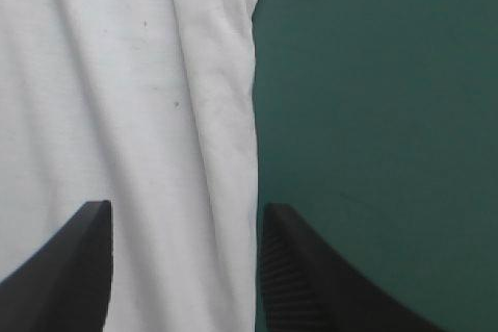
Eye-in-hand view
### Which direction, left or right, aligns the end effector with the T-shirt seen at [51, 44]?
left

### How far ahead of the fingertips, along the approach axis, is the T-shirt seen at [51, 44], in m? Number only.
0.206

